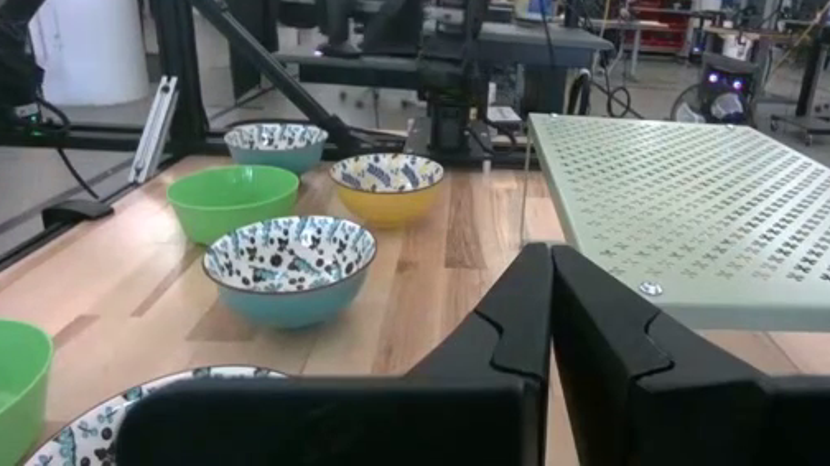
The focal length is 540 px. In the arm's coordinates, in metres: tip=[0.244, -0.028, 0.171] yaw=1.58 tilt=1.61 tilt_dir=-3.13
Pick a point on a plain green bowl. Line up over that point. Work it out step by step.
Plain green bowl: pixel (10, 348)
Spot straight below the gripper: below the picture
Offset right in the picture ≈ -0.278 m
Offset up in the picture ≈ 0.162 m
Picture right, in the arm's axes = (cos(yaw), sin(yaw)) = (cos(1.58), sin(1.58)) = (-0.009, 1.000)
Picture up, in the arm's axes = (-sin(yaw), cos(yaw)) = (-1.000, -0.009)
Move = offset right · picture right + offset up · picture up = -0.278 · (-0.009, 1.000) + 0.162 · (-1.000, -0.009) = (-0.159, -0.279) m
Goal = tip + move = (0.244, -0.028) + (-0.159, -0.279) = (0.085, -0.307) m
Length of the move = √((-0.159)² + (-0.279)²) = 0.321 m
Lined up to begin with (within 0.02 m)? 0.321 ≥ 0.02, so no
